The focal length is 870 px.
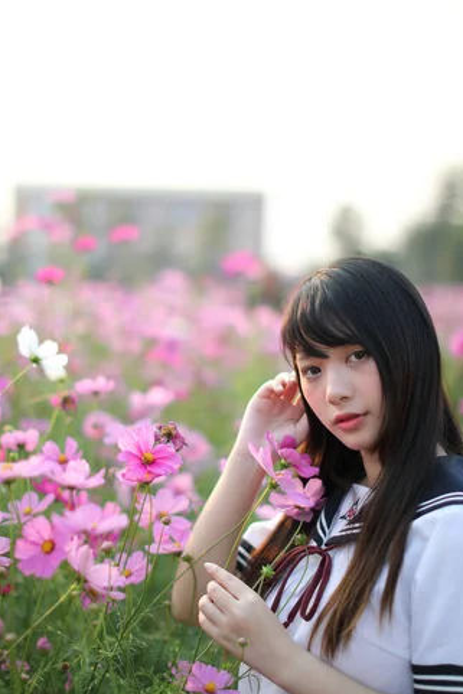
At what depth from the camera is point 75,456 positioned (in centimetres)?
115

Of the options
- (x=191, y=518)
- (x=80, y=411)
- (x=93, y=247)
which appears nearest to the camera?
(x=191, y=518)

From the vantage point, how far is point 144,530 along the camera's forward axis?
1.32 m

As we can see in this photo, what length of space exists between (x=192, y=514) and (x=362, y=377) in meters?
0.67

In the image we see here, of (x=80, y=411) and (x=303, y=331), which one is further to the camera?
(x=80, y=411)

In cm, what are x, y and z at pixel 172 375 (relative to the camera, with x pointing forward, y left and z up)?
(295, 20, -10)

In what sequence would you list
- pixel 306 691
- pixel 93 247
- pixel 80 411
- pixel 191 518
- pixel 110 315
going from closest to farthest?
1. pixel 306 691
2. pixel 191 518
3. pixel 80 411
4. pixel 93 247
5. pixel 110 315

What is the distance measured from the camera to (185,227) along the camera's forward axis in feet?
29.3

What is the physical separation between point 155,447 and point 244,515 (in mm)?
304

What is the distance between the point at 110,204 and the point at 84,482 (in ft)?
27.0

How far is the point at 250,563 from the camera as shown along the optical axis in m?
1.15

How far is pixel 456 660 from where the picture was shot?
84 centimetres

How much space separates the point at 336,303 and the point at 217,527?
0.35 m

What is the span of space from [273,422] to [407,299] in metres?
0.30

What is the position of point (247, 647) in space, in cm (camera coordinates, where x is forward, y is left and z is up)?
(90, -2, -31)

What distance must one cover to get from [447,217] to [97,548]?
290 inches

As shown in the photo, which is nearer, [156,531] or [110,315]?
[156,531]

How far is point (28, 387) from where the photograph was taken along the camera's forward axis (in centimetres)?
197

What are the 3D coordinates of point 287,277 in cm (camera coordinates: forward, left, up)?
(674, -43, 53)

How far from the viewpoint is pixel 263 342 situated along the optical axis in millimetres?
3719

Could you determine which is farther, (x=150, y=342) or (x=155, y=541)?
(x=150, y=342)

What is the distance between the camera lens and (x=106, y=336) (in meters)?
3.21

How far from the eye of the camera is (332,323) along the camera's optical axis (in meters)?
1.01
